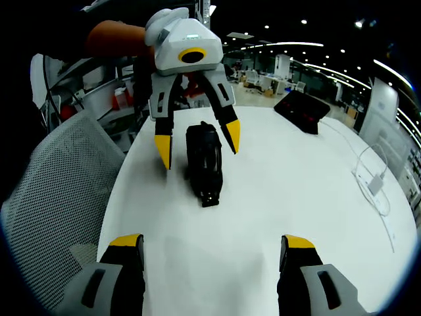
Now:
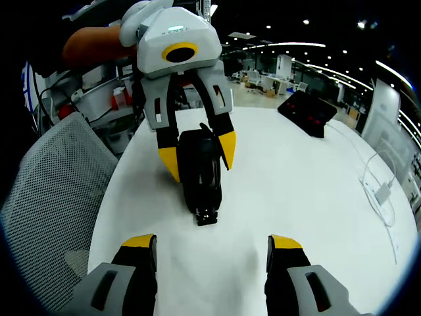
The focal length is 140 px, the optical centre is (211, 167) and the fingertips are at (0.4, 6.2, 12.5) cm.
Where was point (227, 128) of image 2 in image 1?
[232, 117]
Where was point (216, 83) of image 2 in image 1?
[220, 81]
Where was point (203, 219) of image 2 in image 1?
[207, 201]
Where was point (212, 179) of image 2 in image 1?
[215, 164]
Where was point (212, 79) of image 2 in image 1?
[216, 78]
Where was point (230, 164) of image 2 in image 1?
[237, 148]
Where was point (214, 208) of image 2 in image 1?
[216, 192]
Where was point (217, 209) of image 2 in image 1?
[219, 192]
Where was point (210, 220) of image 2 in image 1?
[213, 202]
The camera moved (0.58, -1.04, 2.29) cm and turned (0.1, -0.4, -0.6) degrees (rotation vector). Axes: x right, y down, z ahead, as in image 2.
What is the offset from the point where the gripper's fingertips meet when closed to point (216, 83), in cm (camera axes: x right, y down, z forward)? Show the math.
Same point in image 1: (220, 81)
Lens distortion: too large to triangulate
Depth by eye ≈ 13.3 cm
Right of the camera ≈ 0.5 cm
Down from the camera ≈ -9.2 cm
From the fingertips = (right, down, depth) − fingertips = (0.5, -9.2, 13.3) − (0.4, 6.2, 12.5) = (0.1, -15.4, 0.8) cm
Would closing now pinch that exact spot? no
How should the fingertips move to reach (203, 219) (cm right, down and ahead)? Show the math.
Same point in image 1: (207, 201)
Lens distortion: too large to triangulate
Depth by eye ≈ 15.8 cm
Right of the camera ≈ -1.0 cm
Down from the camera ≈ 6.2 cm
From the fingertips = (right, down, depth) − fingertips = (-1.0, 6.2, 15.8) − (0.4, 6.2, 12.5) = (-1.4, 0.0, 3.3) cm
Would closing now pinch that exact spot? no
